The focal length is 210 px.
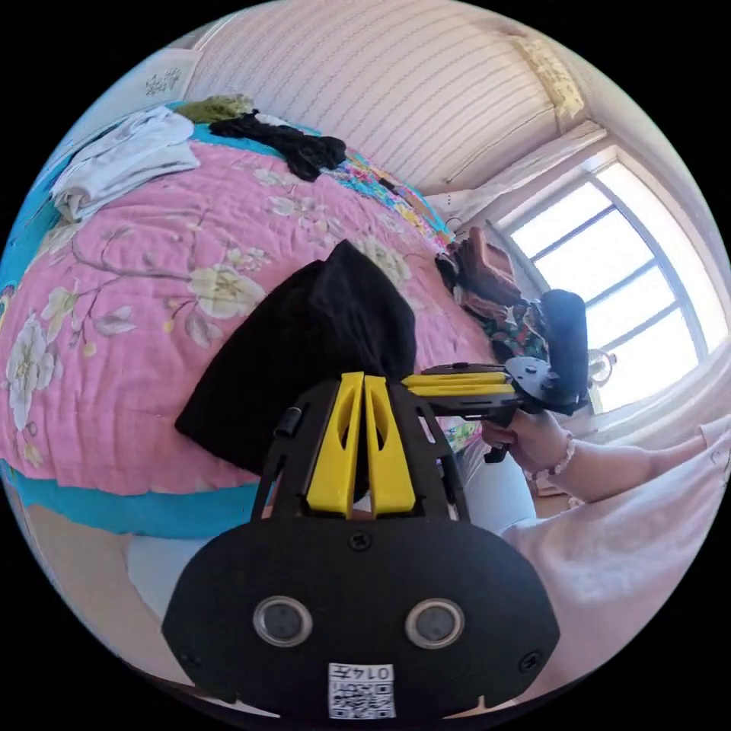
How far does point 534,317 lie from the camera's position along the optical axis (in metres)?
0.642

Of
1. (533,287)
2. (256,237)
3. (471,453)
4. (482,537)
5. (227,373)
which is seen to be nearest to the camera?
(482,537)

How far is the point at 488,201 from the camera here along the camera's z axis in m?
1.478

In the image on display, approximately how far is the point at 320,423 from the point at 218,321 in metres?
0.197

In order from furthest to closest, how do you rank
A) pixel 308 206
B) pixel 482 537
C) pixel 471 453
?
pixel 471 453, pixel 308 206, pixel 482 537

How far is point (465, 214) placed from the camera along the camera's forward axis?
166.3cm

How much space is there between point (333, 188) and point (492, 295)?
2.121 feet

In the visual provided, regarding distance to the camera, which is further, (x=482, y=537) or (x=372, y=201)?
(x=372, y=201)

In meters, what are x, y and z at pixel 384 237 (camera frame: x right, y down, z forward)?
(0.049, -0.396, 0.556)

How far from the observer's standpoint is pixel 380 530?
4.8 centimetres

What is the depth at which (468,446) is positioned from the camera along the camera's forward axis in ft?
1.800

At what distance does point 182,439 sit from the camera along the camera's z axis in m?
0.142

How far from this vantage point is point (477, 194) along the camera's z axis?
143.5cm

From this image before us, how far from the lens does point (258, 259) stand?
0.259 metres

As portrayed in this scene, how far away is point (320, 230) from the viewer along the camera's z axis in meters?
0.389

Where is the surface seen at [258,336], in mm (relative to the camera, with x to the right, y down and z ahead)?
(-118, -40, 211)

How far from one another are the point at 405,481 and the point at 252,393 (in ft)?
0.577

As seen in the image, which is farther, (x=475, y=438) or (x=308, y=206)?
(x=475, y=438)

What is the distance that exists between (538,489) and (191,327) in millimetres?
2004

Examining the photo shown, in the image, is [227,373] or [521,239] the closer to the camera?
[227,373]

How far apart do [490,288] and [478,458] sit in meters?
0.561

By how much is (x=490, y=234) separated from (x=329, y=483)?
2.443 m

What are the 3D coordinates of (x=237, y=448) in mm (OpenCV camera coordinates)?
(-120, 69, 169)
